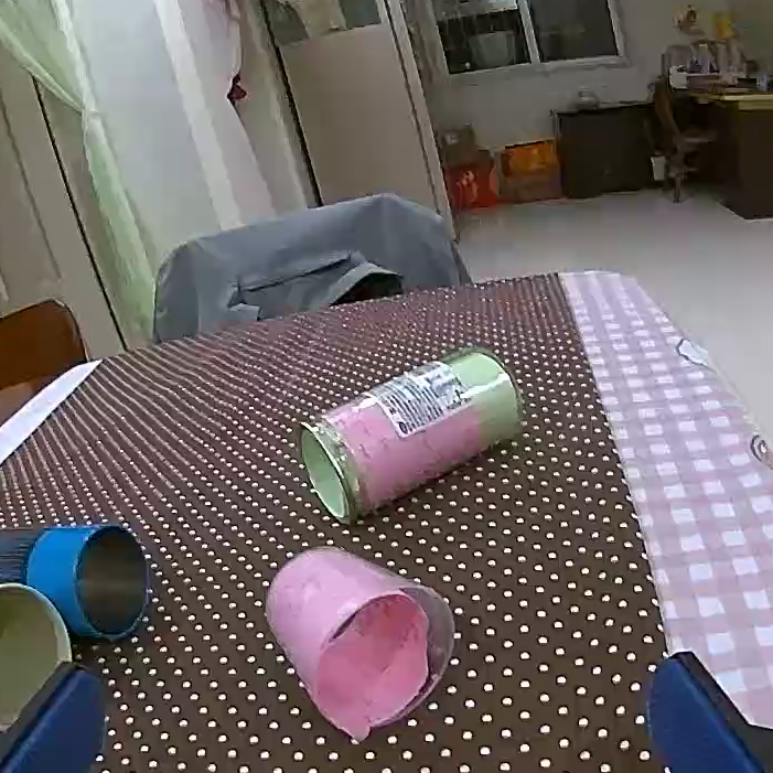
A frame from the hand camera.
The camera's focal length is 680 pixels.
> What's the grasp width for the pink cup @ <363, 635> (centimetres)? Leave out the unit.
6.3
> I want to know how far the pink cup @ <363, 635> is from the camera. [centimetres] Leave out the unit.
28.2
